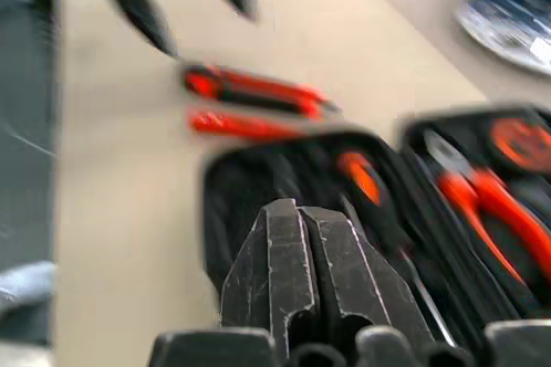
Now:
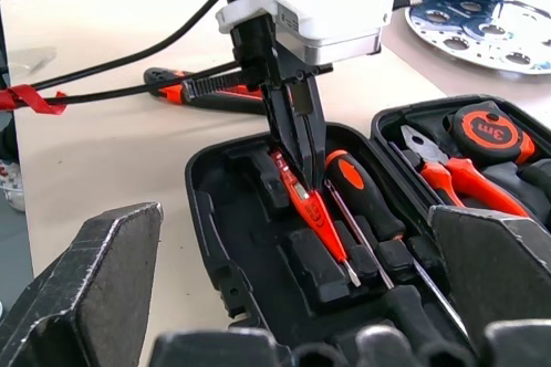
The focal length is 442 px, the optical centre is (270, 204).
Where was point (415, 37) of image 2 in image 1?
[466, 35]
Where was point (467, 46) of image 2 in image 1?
[522, 47]
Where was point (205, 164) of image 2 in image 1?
[223, 166]
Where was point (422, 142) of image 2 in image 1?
[448, 152]
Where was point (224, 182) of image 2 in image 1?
[239, 183]
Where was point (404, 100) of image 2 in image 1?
[439, 106]
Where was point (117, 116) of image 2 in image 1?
[152, 110]
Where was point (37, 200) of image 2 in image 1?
[70, 188]
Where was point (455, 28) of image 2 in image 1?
[513, 25]
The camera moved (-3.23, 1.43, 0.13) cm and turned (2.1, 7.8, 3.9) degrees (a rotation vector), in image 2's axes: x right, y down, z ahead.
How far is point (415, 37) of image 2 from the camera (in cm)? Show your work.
Match in image 1: (466, 35)
Lens distortion: small
Without the rotation = (466, 35) rotated by (-2.1, -7.8, -3.9) degrees = (385, 51)
Shift in x = 385 - 415 = -30 px
Pixels from centre = 385 - 270 = 115 px
Depth = (focal length * move right - pixels from centre * move ahead) / shift = (442 * (-3.23) - 115 * 0.13) / (-30) = (-1427.66 - 14.95) / (-30) = -1442.61 / (-30) = 48.1 cm
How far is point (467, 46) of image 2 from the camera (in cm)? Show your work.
Match in image 1: (522, 47)
Lens distortion: small
Without the rotation = (522, 47) rotated by (-2.1, -7.8, -3.9) degrees = (436, 61)
Shift in x = 436 - 467 = -31 px
Pixels from centre = 436 - 270 = 166 px
Depth = (focal length * move right - pixels from centre * move ahead) / shift = (442 * (-3.23) - 166 * 0.13) / (-31) = (-1427.66 - 21.58) / (-31) = -1449.24 / (-31) = 46.7 cm
